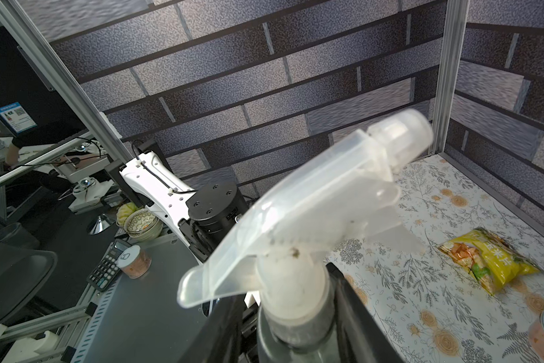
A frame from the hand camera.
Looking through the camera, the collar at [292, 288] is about 7.6 centimeters away.
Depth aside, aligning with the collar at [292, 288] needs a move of 0.1 centimeters to the right and 1.9 centimeters up.
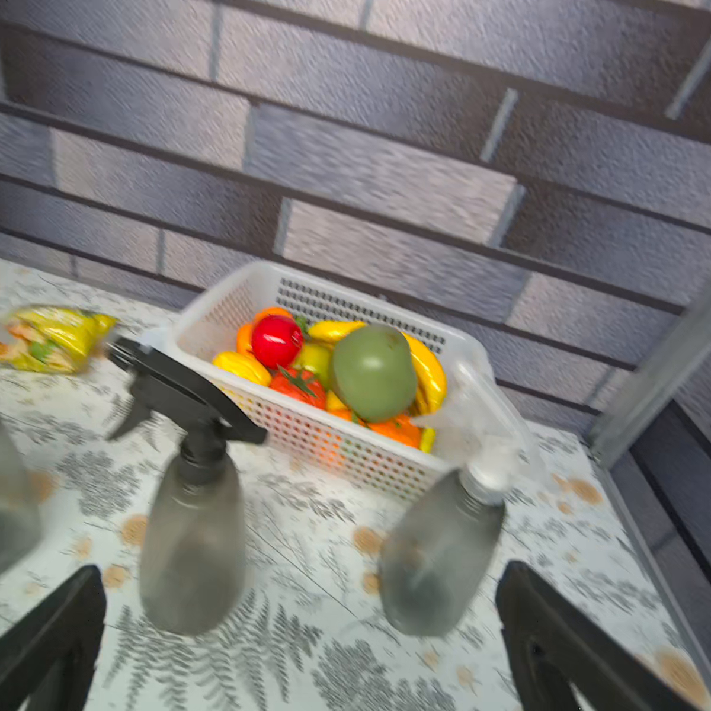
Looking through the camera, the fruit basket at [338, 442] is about 39.5 centimeters away.
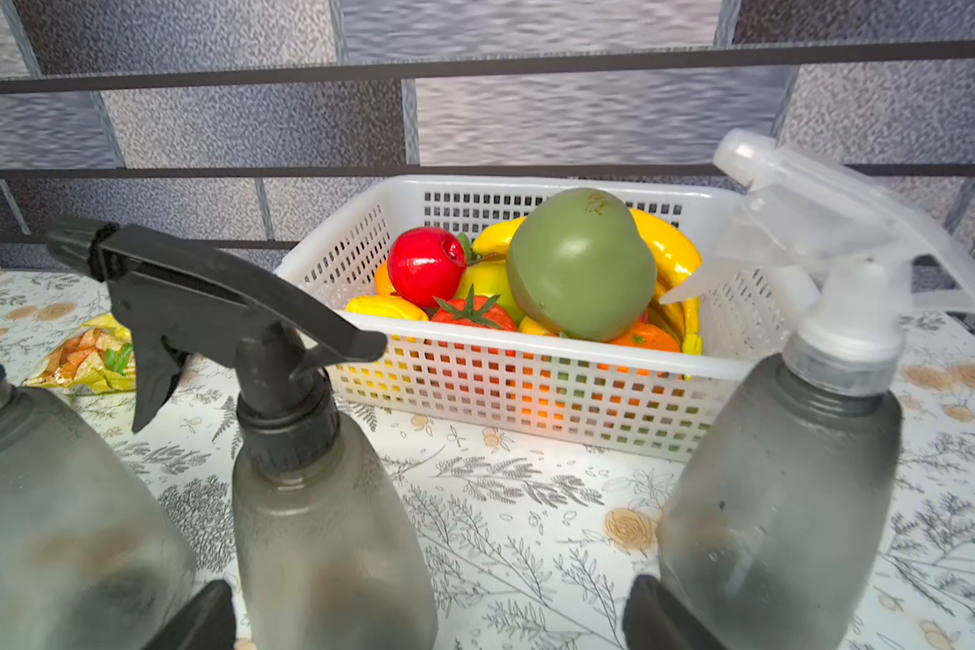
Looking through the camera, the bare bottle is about 19.0 centimeters away.
